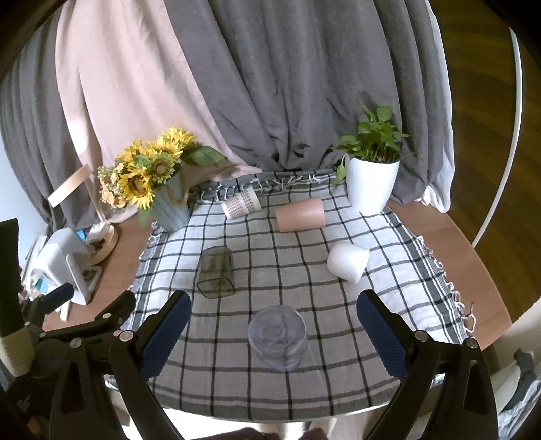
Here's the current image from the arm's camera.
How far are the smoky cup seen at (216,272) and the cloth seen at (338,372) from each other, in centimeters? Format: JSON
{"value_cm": 26.5}
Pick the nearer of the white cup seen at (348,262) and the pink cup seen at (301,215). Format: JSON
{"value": "white cup"}
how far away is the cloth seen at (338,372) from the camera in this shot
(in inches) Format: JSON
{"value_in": 10.0}
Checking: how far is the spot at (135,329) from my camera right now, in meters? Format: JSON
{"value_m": 0.336}
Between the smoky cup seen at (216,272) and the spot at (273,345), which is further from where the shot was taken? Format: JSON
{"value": "smoky cup seen at (216,272)"}
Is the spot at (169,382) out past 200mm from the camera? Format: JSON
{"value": true}
